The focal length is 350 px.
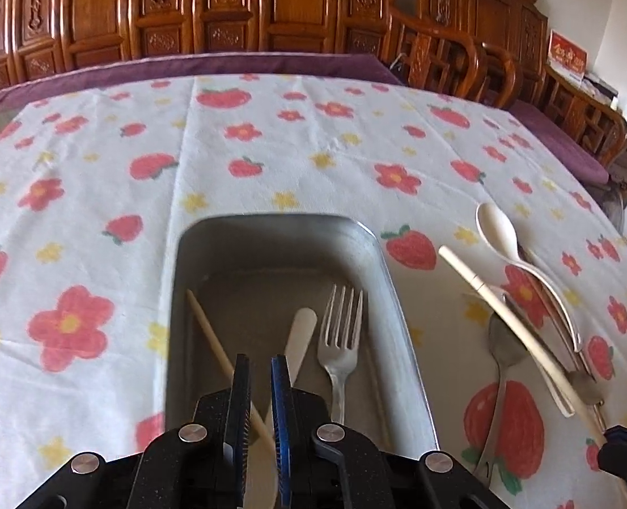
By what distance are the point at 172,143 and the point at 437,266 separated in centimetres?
30.9

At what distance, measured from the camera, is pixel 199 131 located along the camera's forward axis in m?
0.386

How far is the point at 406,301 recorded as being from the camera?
0.258 metres

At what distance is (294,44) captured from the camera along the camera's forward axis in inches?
41.50

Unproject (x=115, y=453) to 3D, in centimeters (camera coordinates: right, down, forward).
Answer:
(-10.8, 11.1, 14.8)

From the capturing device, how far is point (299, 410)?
89 mm

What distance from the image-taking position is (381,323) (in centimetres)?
20.6

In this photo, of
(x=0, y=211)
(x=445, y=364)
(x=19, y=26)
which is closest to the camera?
(x=445, y=364)

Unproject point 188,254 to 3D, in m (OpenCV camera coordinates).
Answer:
(-0.075, -0.001, 0.202)

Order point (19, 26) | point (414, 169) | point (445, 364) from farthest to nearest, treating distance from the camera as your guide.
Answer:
point (19, 26) > point (414, 169) > point (445, 364)

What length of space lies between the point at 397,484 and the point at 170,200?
291mm

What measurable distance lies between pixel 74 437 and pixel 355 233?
21.8cm

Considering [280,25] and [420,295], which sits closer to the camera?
[420,295]

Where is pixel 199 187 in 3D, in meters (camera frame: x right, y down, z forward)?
(-0.106, -0.064, 0.311)

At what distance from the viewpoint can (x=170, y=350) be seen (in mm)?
149

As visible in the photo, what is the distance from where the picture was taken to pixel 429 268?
28.6 centimetres

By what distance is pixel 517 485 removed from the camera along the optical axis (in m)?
0.167

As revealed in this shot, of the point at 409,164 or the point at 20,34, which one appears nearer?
the point at 409,164

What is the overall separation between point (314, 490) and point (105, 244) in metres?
0.259

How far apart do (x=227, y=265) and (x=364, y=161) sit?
221 millimetres

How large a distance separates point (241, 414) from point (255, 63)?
1.045 metres

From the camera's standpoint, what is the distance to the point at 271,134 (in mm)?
398

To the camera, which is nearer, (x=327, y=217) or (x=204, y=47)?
(x=327, y=217)
